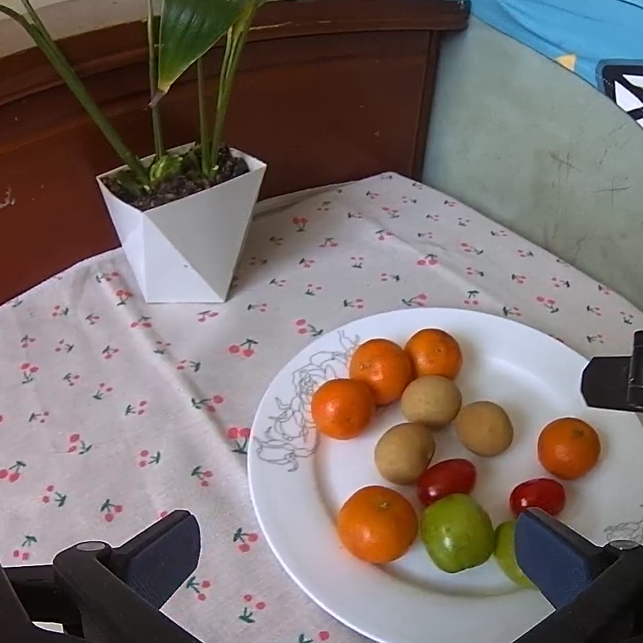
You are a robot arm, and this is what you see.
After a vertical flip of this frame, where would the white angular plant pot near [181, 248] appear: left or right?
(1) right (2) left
2
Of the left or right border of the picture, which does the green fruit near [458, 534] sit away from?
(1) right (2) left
2
